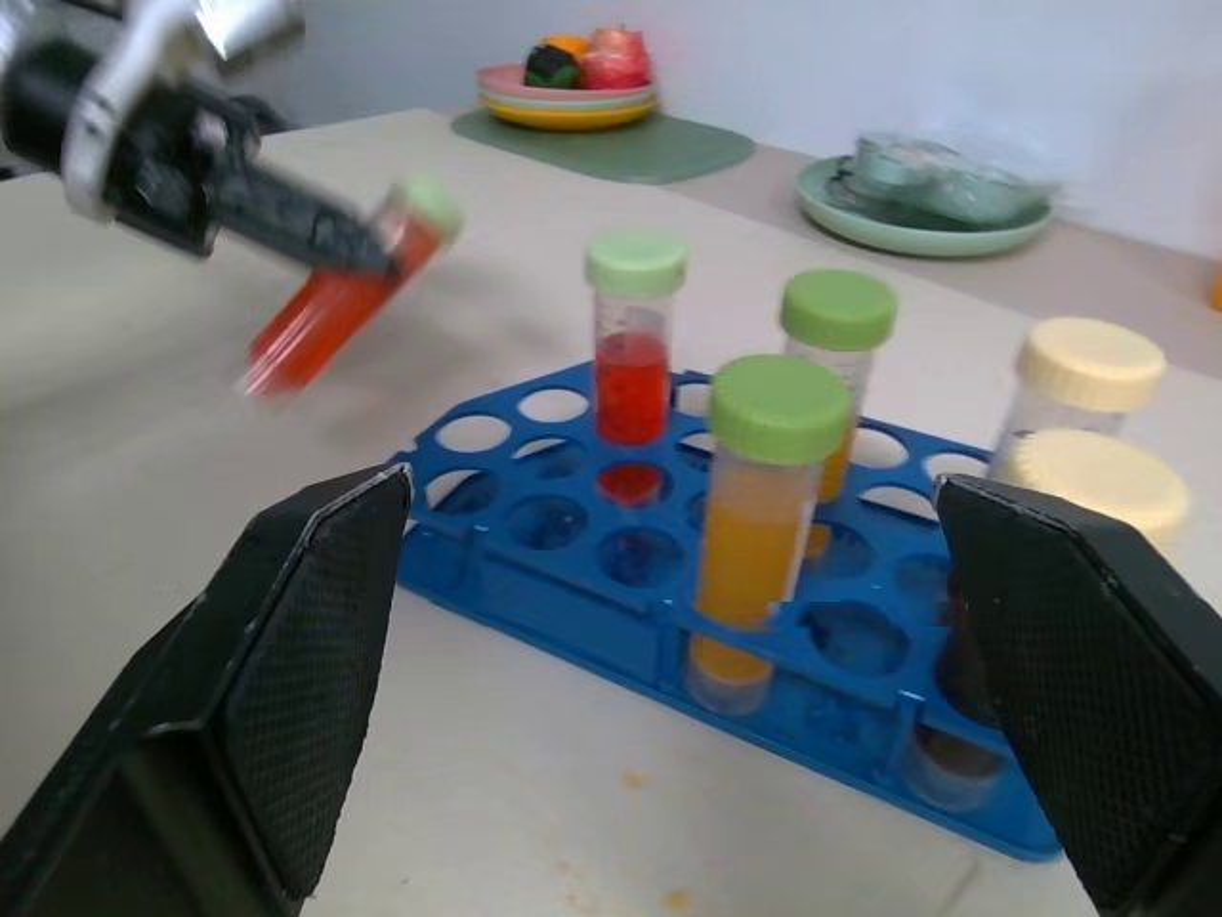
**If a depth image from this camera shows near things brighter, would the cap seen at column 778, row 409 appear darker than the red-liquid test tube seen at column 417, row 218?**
no

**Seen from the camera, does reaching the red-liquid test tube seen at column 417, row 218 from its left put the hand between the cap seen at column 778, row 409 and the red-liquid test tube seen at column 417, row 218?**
no

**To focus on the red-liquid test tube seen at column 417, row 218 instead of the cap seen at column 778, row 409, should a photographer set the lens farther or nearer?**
farther

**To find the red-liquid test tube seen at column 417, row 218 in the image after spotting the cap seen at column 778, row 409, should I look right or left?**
left

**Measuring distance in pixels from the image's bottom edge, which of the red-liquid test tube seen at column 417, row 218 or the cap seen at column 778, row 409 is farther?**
the red-liquid test tube

